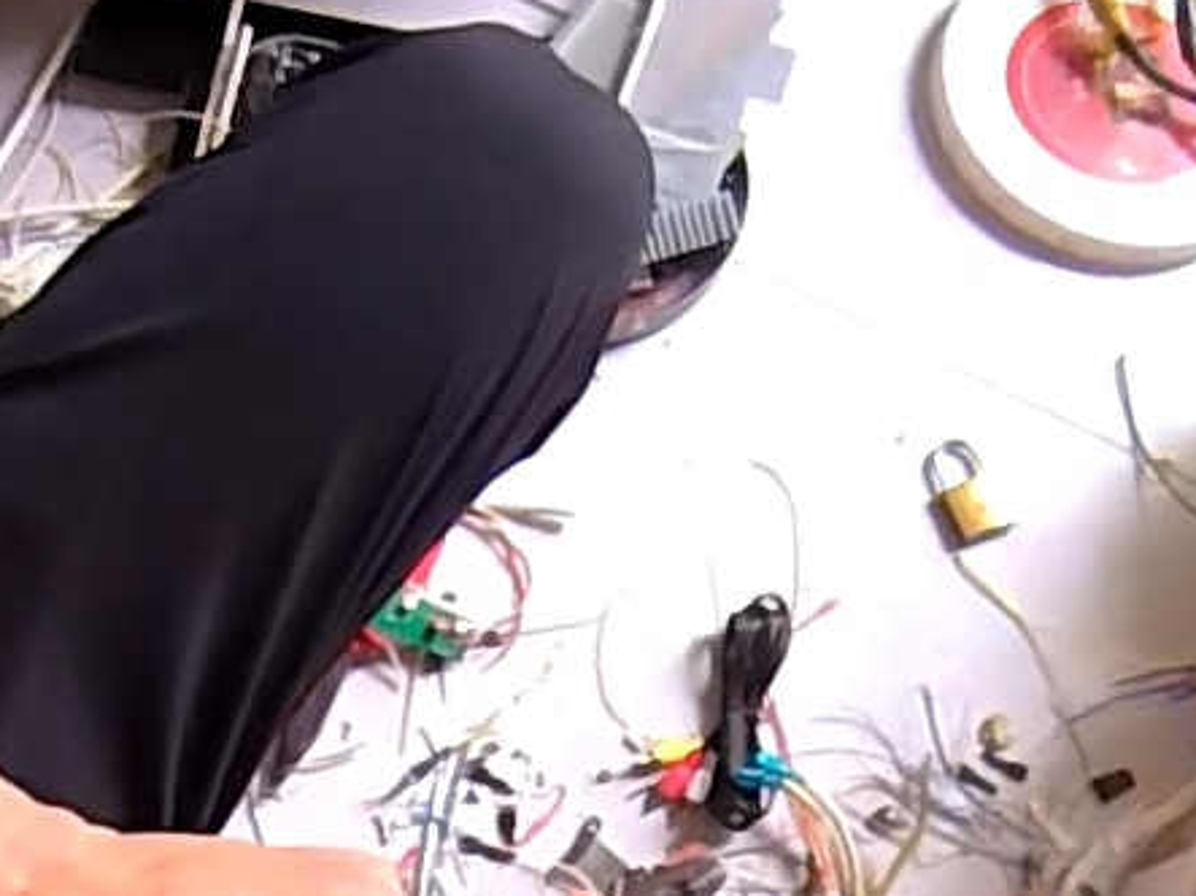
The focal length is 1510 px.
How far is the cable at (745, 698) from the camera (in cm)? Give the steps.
Edge pixels: (758, 596), (734, 832)
Real span: about 12.7 cm
Apparent span = sqrt((758 - 734)^2 + (832 - 596)^2) = 237 px
Depth = focal length * real span / apparent span = 1510 * 12.7 / 237 = 80.9 cm
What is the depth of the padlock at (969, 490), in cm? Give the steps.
Edge pixels: (934, 447), (984, 546)
Real span: about 6.4 cm
Apparent span = sqrt((984 - 934)^2 + (546 - 447)^2) = 111 px
Depth = focal length * real span / apparent span = 1510 * 6.4 / 111 = 87.1 cm
